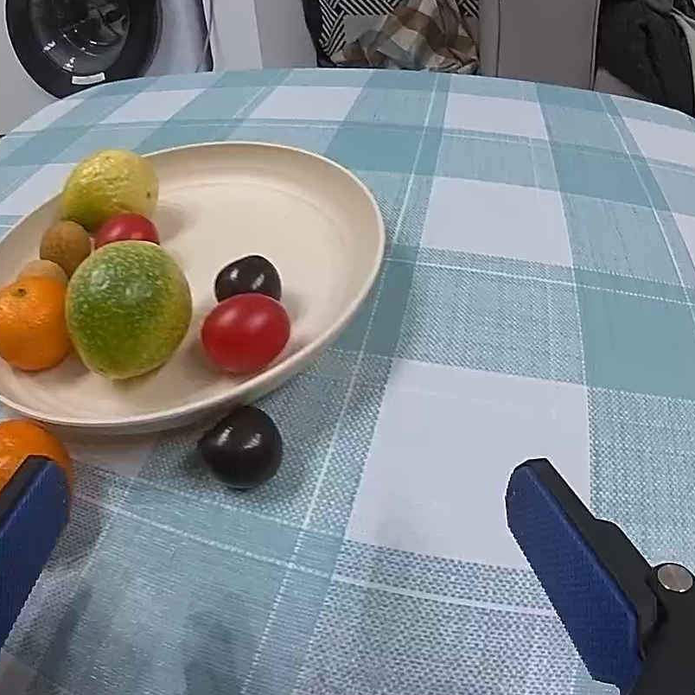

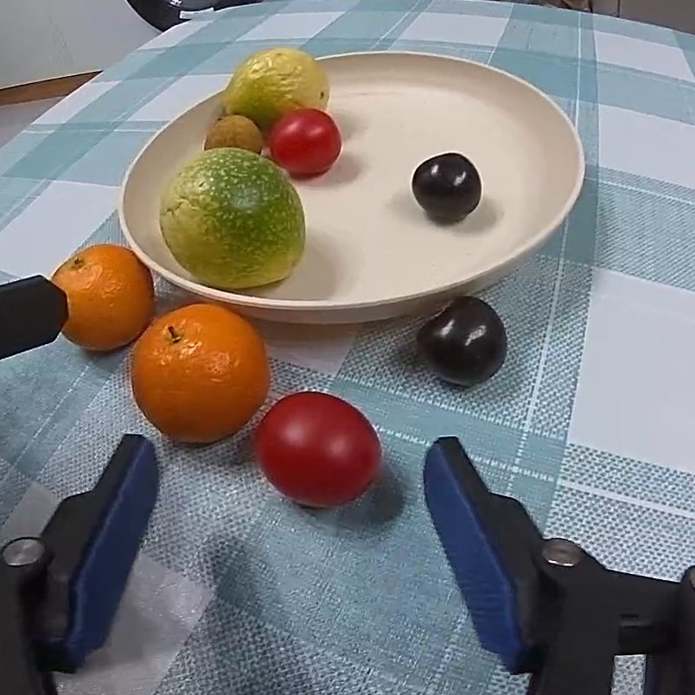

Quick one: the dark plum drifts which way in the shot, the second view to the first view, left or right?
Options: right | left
left

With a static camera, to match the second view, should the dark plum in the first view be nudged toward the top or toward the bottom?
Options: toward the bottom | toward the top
toward the top

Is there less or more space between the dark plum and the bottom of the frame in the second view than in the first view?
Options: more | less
more

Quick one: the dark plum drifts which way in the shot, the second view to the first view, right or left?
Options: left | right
left

